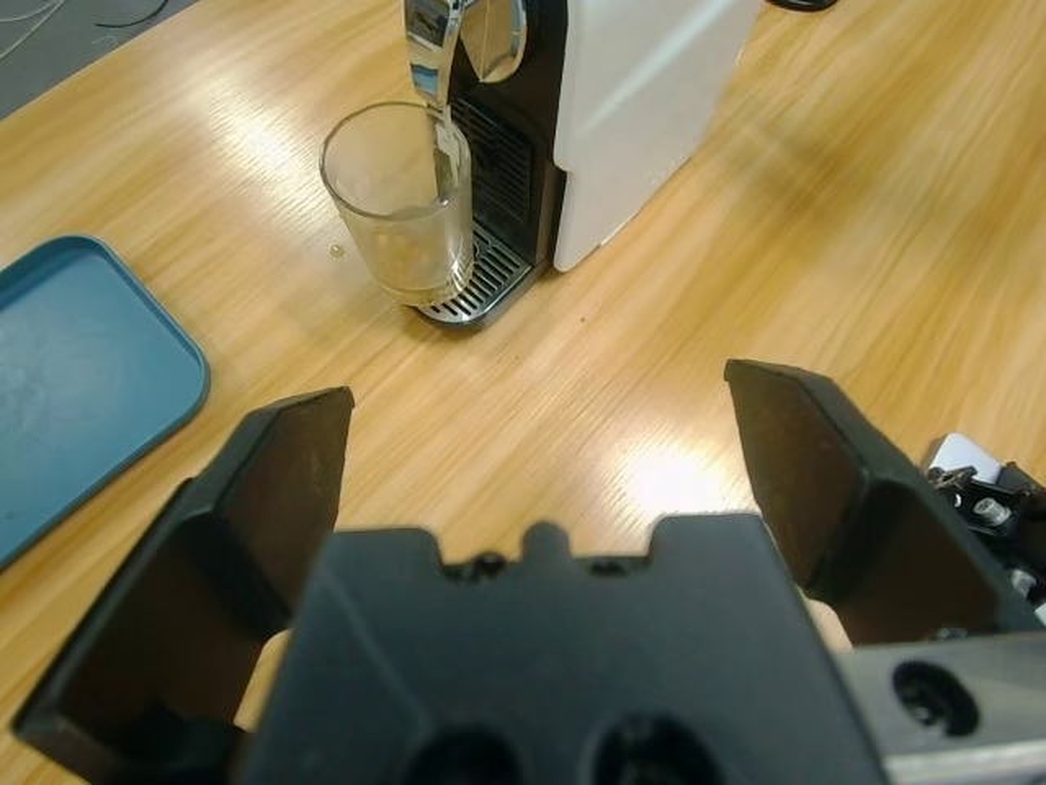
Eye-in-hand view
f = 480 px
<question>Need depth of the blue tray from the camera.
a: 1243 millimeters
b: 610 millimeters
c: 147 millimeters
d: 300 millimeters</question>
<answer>d</answer>
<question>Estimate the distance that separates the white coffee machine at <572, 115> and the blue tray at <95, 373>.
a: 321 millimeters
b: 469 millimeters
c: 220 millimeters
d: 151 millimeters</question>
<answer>a</answer>
